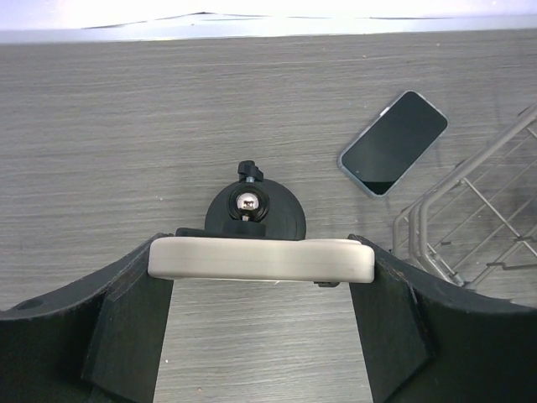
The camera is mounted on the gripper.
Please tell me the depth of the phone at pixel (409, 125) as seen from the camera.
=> ~16.6 in
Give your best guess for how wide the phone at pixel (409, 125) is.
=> ~2.8 in
